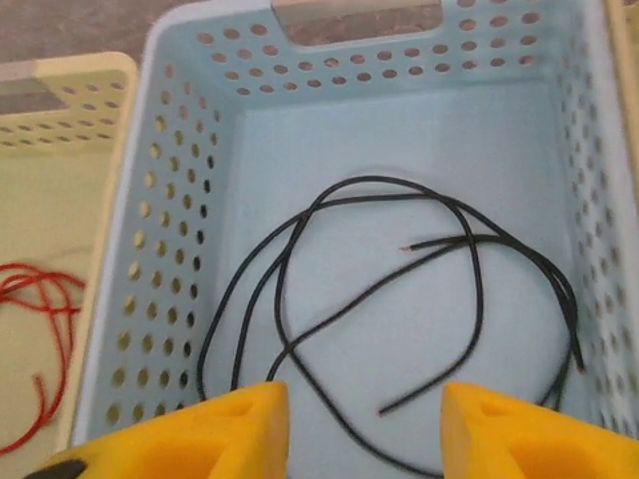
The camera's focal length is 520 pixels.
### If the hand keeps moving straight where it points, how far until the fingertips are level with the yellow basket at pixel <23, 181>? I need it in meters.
~0.255 m

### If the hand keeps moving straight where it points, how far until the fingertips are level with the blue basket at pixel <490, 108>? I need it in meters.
~0.219 m

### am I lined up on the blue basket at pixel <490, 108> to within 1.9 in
no

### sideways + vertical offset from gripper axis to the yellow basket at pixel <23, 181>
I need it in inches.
left by 9.1 in / down by 2.5 in

